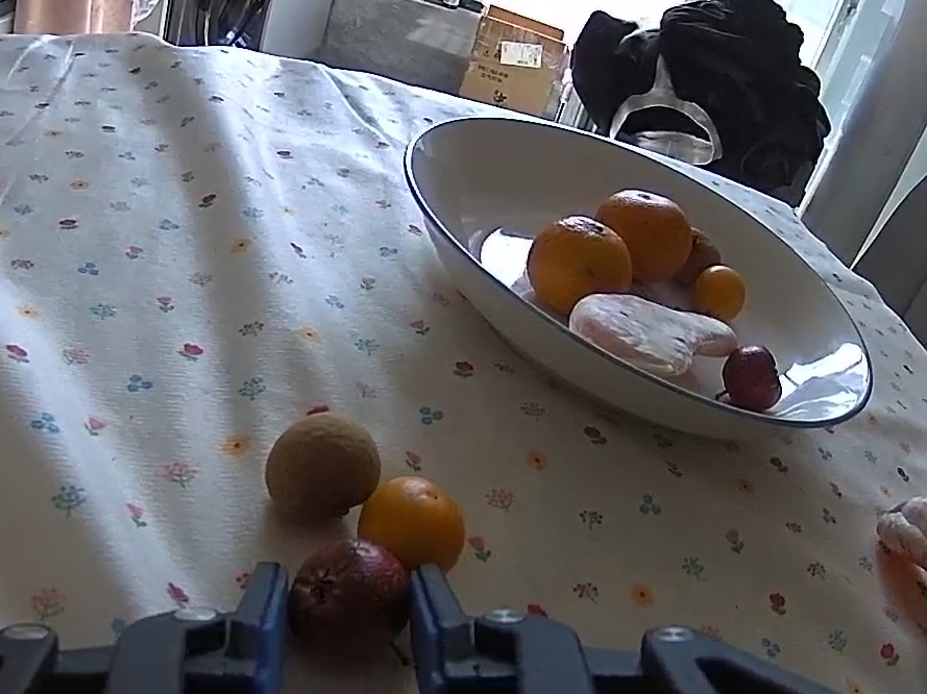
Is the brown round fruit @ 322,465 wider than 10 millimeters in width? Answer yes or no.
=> Yes.
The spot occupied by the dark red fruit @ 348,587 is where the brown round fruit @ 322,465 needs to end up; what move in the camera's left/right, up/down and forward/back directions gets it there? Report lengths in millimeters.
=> 6 to the right, 22 down, 28 back
